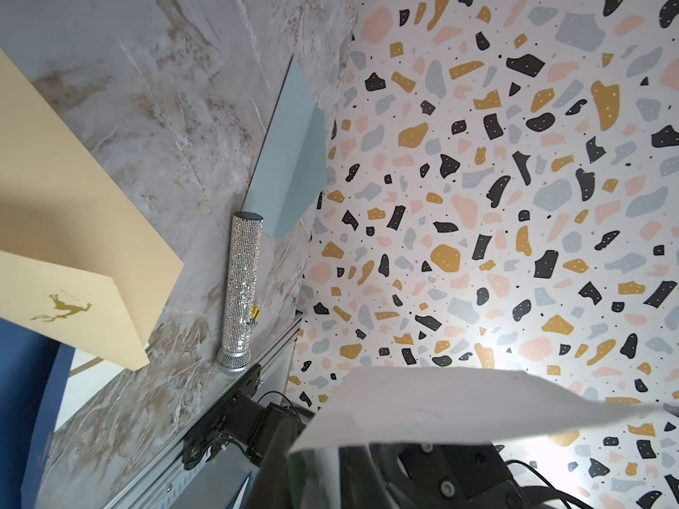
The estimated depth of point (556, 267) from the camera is 63 centimeters.
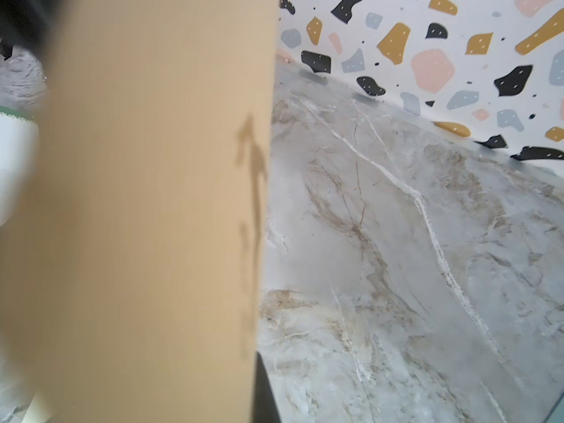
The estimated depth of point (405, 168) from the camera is 42 centimeters.
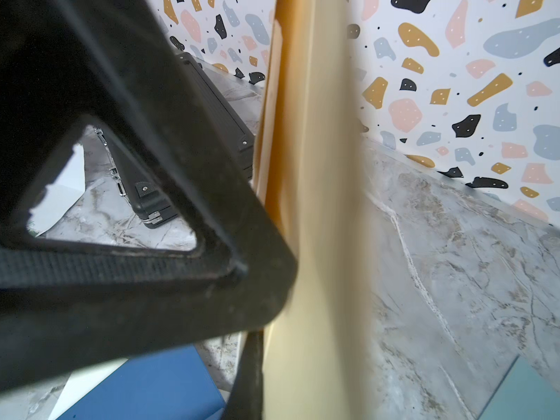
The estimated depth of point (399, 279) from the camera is 35 centimeters.
